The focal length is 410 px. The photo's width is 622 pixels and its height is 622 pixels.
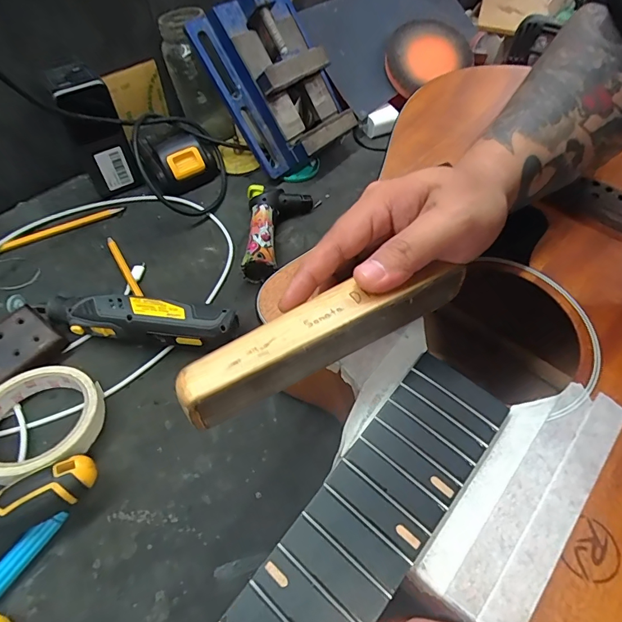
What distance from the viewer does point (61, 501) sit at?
0.918 ft

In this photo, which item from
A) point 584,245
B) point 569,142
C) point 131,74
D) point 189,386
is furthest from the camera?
point 131,74

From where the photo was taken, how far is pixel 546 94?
278mm

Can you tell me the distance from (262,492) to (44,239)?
0.38 meters

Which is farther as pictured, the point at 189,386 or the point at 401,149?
the point at 401,149

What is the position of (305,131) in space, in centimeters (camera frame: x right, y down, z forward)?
(-0.7, -22.1, 50.0)

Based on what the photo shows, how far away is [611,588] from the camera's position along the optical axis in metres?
0.19

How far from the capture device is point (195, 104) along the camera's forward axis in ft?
1.71

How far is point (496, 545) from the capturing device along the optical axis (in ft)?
0.66

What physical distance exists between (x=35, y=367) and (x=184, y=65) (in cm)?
37.5

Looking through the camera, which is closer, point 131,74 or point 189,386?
point 189,386

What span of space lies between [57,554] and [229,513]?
0.12 m

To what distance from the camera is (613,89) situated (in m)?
0.27

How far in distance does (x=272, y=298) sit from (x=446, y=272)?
116 mm

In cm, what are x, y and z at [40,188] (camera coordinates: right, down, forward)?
(-33.5, -15.2, 50.2)

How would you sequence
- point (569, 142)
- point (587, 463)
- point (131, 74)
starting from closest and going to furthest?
point (587, 463) → point (569, 142) → point (131, 74)

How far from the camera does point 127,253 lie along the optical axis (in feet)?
1.48

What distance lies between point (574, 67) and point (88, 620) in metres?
0.50

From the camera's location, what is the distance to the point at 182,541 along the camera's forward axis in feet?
0.98

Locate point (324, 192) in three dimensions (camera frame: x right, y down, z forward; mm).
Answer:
(17, -148, 506)

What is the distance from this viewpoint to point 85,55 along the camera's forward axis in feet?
1.64

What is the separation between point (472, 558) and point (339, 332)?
0.13m

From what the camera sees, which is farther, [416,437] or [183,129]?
[183,129]
